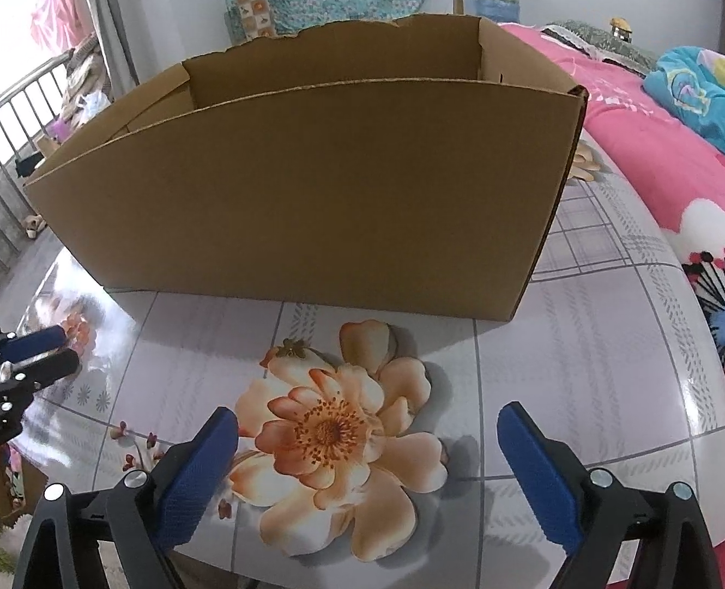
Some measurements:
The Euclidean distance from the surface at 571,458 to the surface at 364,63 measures 30.7 cm.
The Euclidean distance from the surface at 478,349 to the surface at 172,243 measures 15.8 cm.
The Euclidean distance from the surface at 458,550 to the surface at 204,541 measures 10.8 cm.
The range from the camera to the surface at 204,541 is 10.4 cm.
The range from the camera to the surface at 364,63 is 24.4 cm.
